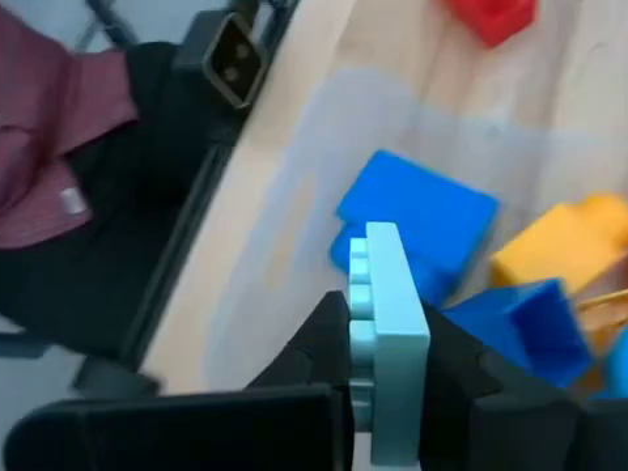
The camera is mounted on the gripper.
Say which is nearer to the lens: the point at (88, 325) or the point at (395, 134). The point at (395, 134).
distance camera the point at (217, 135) 11.4 inches.
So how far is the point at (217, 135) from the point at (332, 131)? 3.2 inches.
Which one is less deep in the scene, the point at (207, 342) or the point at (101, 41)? The point at (207, 342).
